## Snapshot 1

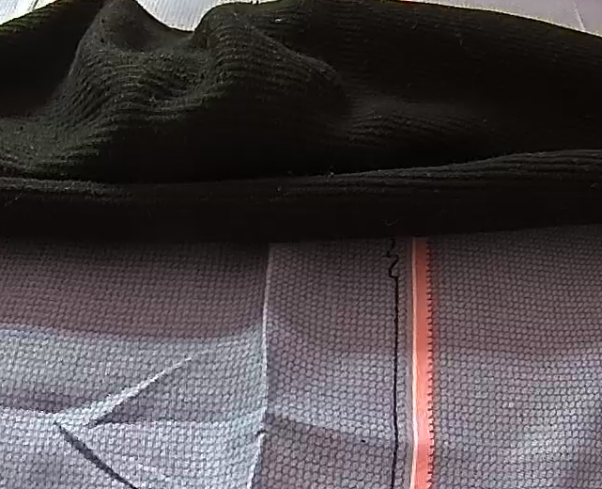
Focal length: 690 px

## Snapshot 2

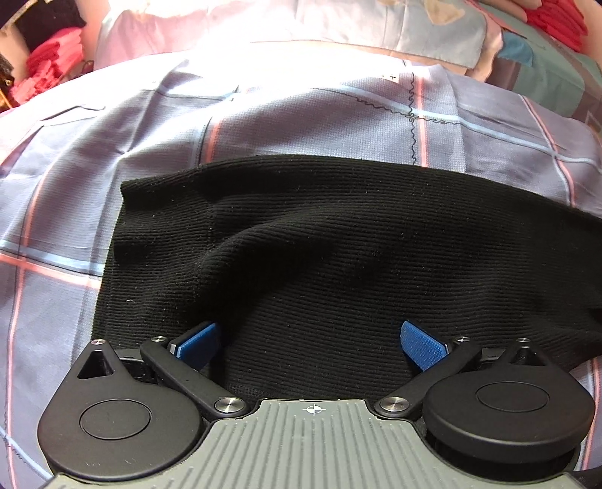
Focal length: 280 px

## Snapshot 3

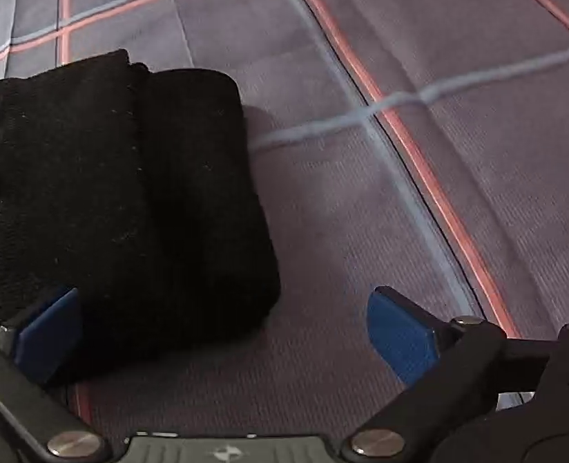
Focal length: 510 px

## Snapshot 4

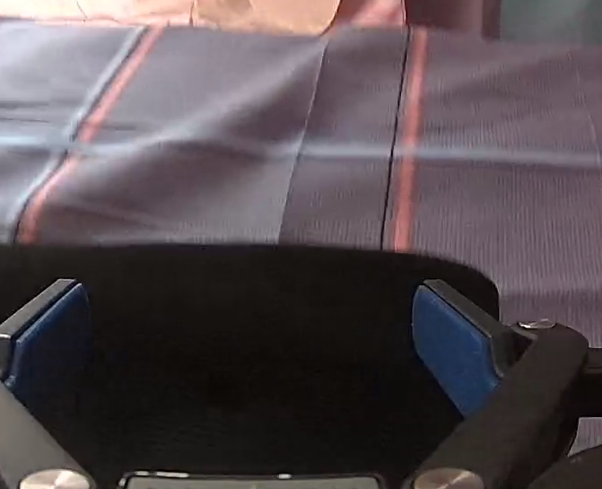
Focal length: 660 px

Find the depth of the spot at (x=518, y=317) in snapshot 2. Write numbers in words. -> thirteen centimetres
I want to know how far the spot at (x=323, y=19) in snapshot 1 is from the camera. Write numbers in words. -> twenty centimetres
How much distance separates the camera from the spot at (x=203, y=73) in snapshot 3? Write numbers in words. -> twenty-two centimetres
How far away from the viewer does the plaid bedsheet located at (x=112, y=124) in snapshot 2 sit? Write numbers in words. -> seventeen centimetres
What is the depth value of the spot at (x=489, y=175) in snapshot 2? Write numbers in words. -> eighteen centimetres
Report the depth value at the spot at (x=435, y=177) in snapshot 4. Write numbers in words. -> twenty-six centimetres
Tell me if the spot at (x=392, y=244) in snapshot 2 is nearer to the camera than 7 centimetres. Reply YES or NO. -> NO
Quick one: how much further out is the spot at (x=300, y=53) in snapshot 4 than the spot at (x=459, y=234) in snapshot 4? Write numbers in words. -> seven centimetres
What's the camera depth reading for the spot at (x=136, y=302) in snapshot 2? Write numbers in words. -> thirteen centimetres
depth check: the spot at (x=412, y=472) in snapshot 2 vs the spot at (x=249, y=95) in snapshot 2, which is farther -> the spot at (x=249, y=95) in snapshot 2
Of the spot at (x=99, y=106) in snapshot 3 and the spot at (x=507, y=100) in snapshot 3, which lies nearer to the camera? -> the spot at (x=99, y=106) in snapshot 3
